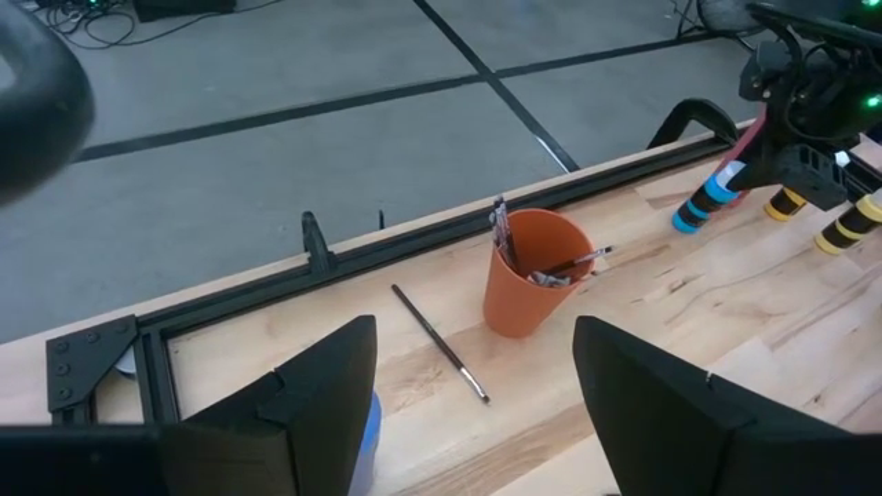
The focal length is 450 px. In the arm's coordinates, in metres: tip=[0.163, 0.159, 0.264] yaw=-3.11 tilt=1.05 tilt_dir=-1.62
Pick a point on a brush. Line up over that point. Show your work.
Brush: pixel (438, 342)
Where the gripper would land: below the picture
Offset right in the picture ≈ 0.019 m
Offset up in the picture ≈ 0.143 m
Picture right, in the arm's axes = (cos(yaw), sin(yaw)) = (cos(-3.11), sin(-3.11)) = (-1.000, -0.032)
Picture up, in the arm's axes = (-sin(yaw), cos(yaw)) = (0.032, -1.000)
Move = offset right × picture right + offset up × picture up = 0.019 × (-1.000, -0.032) + 0.143 × (0.032, -1.000) = (-0.014, -0.144) m
Goal = tip + move = (0.163, 0.159) + (-0.014, -0.144) = (0.149, 0.015) m
Length of the move = √((-0.014)² + (-0.144)²) = 0.145 m
Lined up already (within 0.02 m)? 0.145 ≥ 0.02, so no
